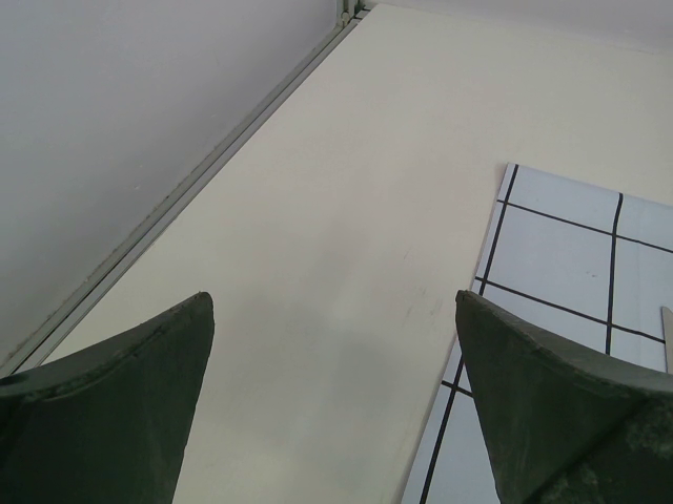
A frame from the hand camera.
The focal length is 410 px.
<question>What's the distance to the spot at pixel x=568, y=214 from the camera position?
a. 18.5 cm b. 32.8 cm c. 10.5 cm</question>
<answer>b</answer>
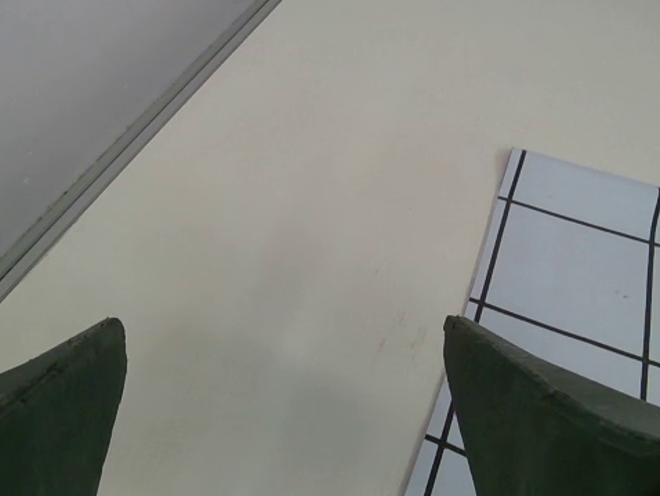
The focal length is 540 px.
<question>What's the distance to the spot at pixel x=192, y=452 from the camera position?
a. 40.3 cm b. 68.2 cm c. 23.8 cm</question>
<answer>c</answer>
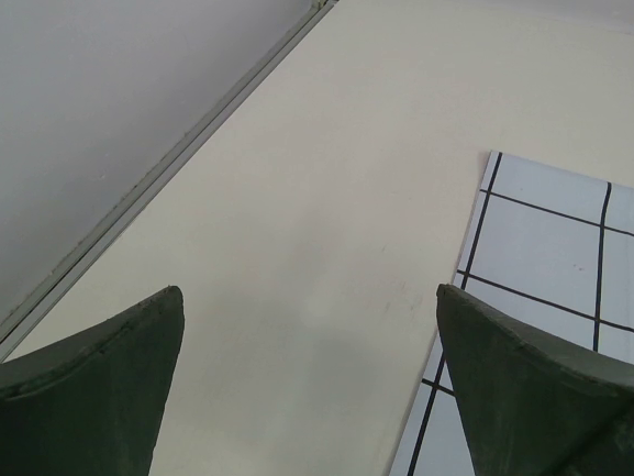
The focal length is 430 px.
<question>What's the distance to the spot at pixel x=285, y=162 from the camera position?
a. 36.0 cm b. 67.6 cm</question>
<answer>a</answer>
